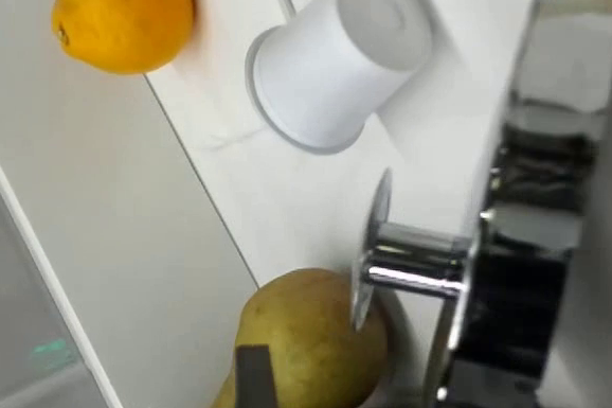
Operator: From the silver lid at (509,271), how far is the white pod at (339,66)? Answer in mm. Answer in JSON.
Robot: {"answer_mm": 132}
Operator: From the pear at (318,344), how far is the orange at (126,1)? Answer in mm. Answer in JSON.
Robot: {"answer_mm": 171}
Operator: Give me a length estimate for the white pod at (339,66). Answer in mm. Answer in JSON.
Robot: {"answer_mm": 60}
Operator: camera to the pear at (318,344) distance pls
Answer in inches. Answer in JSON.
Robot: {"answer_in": 13}
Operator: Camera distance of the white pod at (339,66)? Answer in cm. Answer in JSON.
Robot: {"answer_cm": 24}
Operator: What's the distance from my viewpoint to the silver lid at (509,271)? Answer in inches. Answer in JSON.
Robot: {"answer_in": 5}
